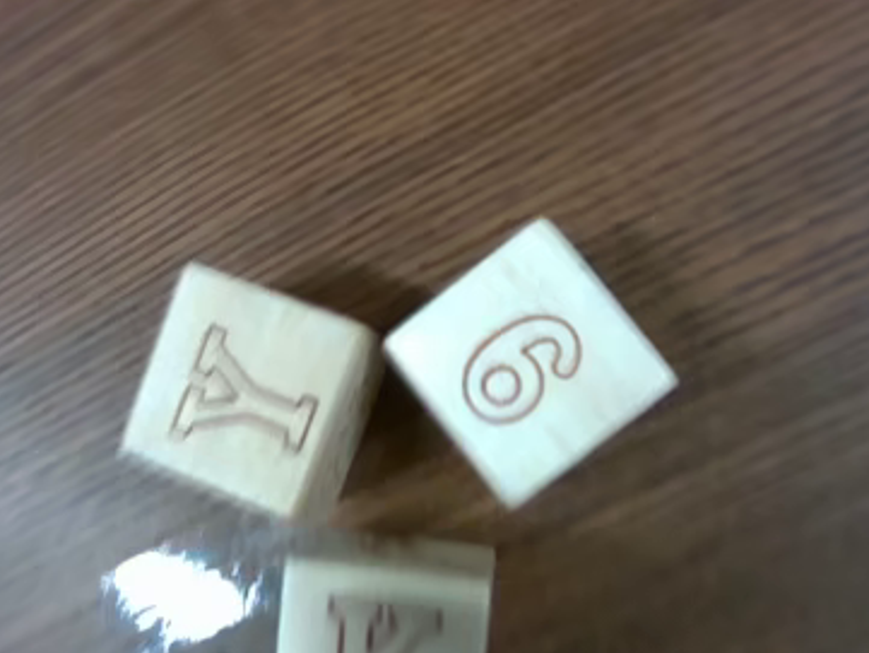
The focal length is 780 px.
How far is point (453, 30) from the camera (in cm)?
14.0
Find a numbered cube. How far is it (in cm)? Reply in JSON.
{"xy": [261, 381], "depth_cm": 11.3}
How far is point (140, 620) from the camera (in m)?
0.146
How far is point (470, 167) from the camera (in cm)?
14.0
